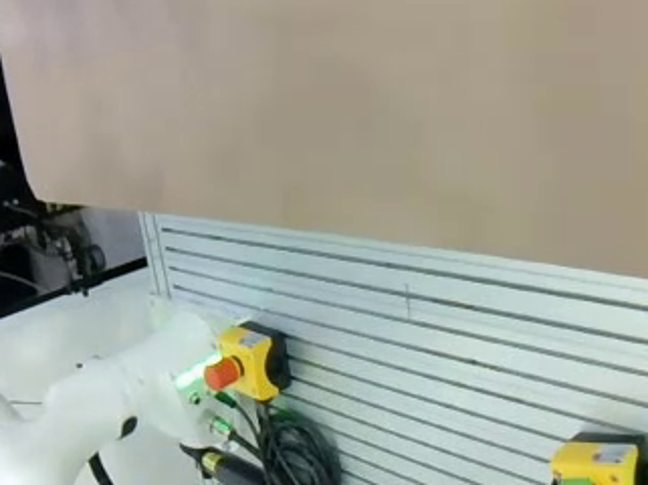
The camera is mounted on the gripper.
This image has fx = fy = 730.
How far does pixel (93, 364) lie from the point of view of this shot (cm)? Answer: I'd say 95.5 cm.
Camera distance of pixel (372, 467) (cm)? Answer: Pixel (372, 467) sits about 89.4 cm away.
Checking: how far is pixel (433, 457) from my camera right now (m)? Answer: It's 0.808 m away.
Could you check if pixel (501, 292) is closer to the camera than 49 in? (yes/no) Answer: yes
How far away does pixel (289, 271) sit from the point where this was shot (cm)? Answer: 89.3 cm.
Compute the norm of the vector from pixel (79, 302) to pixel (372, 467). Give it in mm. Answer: Somewhere around 674 mm.
